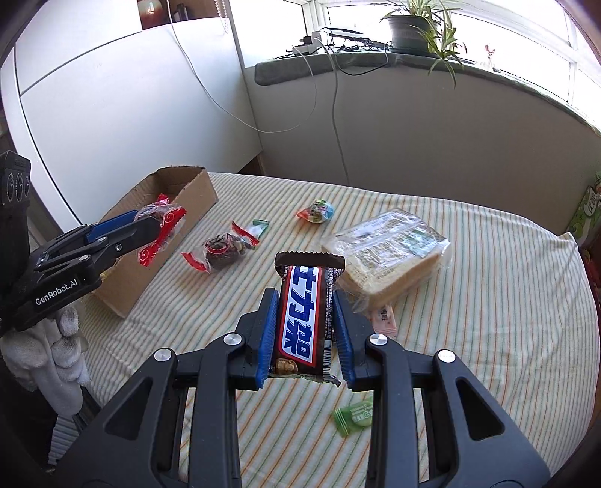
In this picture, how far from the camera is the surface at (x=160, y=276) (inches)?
10.6 inches
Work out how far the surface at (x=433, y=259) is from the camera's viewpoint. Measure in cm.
19.1 centimetres
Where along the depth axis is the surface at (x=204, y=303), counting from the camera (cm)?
23.5 centimetres
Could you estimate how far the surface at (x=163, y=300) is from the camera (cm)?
23.8 centimetres
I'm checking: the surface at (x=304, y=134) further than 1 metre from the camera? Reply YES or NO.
NO
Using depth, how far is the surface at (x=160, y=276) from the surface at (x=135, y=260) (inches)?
1.9 inches
